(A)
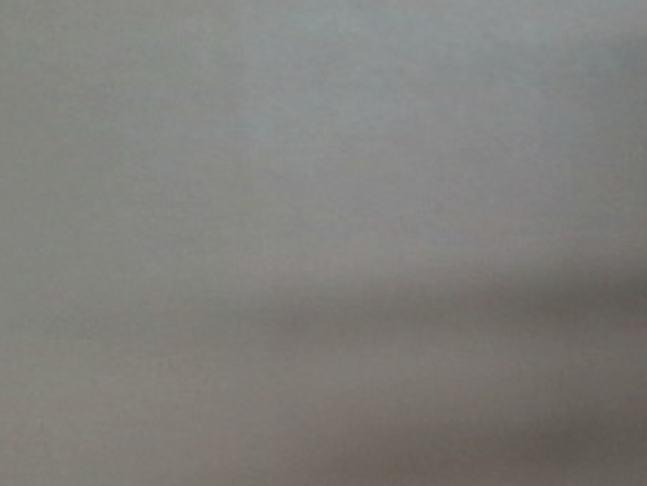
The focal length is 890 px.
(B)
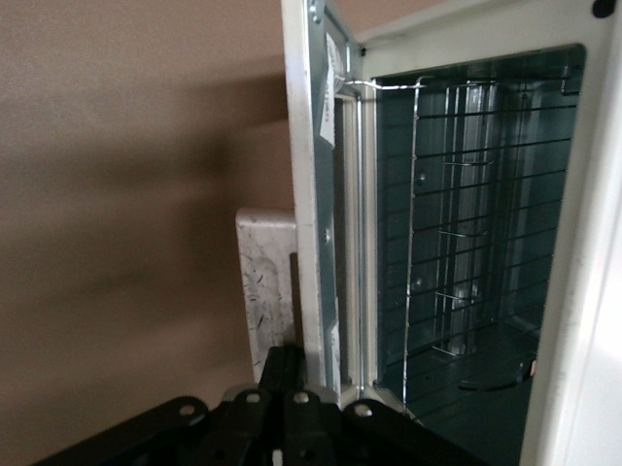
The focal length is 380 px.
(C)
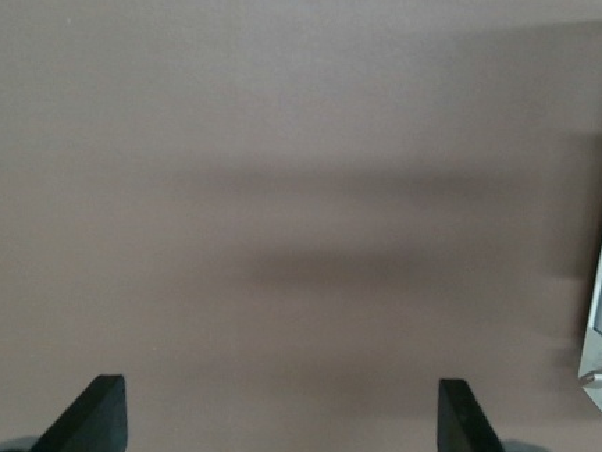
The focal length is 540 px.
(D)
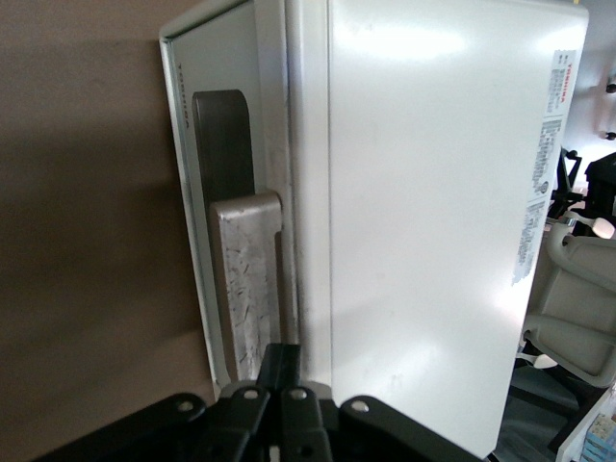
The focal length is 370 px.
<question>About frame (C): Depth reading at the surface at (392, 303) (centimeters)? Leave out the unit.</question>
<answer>56.0</answer>
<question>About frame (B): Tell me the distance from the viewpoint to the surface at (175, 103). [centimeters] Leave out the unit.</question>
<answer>24.8</answer>
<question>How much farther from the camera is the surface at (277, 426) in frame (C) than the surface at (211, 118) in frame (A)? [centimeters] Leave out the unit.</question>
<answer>8.3</answer>
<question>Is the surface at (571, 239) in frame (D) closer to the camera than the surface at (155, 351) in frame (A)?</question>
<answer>No.</answer>
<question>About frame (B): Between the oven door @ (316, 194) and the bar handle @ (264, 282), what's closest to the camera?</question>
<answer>oven door</answer>
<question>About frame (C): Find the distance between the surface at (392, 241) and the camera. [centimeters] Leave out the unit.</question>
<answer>54.3</answer>
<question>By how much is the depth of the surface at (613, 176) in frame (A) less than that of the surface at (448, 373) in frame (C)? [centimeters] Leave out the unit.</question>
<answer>8.3</answer>
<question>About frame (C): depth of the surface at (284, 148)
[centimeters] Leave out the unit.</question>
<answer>52.5</answer>
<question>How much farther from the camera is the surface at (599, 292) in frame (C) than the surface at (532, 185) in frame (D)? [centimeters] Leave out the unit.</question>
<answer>28.2</answer>
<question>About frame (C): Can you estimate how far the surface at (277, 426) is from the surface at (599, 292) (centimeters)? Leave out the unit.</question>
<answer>36.5</answer>
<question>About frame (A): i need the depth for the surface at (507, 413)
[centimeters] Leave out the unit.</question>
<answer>51.5</answer>
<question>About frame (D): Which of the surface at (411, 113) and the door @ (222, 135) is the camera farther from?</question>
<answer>door @ (222, 135)</answer>
